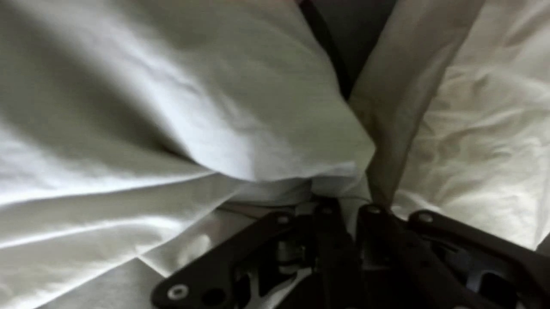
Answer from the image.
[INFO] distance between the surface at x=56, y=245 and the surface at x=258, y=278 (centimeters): 8
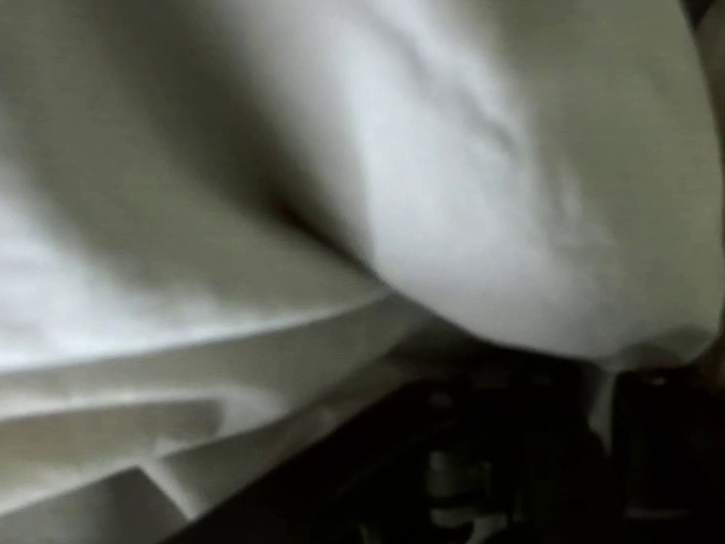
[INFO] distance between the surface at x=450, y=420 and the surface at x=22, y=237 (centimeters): 6
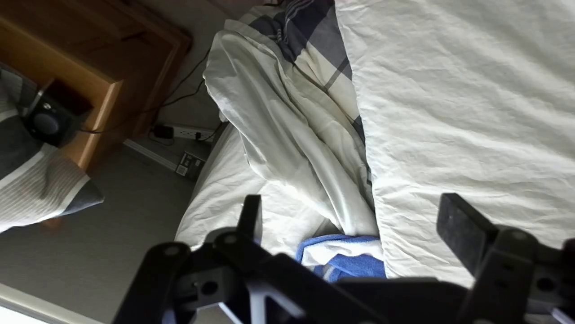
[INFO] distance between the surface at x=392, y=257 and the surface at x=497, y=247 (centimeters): 51
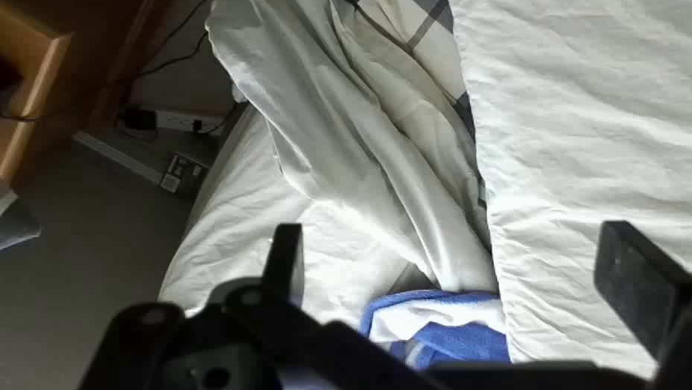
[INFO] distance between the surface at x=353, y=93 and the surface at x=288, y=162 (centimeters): 10
